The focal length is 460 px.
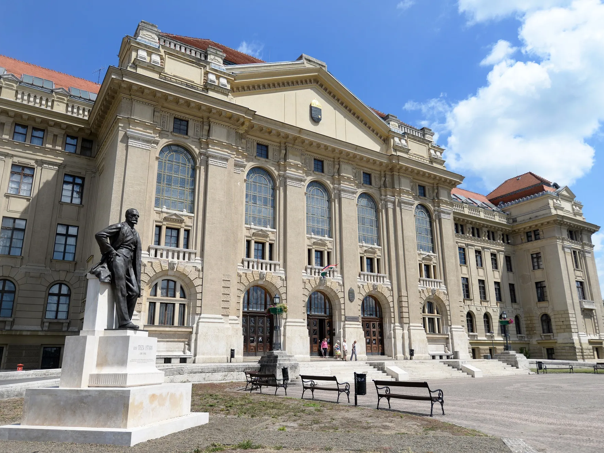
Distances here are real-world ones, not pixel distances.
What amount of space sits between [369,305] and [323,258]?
18.0 ft

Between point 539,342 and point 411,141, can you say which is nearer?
point 411,141

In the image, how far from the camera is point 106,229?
10586 mm

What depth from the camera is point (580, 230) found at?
51.5m

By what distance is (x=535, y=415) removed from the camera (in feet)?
42.1

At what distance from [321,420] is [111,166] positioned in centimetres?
2059

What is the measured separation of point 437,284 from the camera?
124 ft

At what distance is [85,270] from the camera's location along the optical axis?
93.5ft

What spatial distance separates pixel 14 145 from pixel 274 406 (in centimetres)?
2453

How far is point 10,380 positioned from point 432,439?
52.9 ft

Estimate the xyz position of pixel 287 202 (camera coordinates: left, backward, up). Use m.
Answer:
(0.98, -31.75, 1.68)

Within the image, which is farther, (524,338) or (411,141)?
(524,338)

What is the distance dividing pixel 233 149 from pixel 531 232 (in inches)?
1485

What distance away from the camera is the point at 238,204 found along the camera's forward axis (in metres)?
29.6

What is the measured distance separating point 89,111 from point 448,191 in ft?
97.5

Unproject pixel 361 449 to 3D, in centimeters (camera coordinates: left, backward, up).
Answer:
(-106, -813, -395)

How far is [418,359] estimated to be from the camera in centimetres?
3368

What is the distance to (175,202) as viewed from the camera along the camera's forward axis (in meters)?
27.5

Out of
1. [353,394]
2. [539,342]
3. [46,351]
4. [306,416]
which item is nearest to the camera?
[306,416]

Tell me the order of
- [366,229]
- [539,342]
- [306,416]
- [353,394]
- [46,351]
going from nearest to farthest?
[306,416] → [353,394] → [46,351] → [366,229] → [539,342]

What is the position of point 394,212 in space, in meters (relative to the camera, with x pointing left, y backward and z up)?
(-7.50, -37.14, 1.13)

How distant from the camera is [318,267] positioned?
31982 millimetres
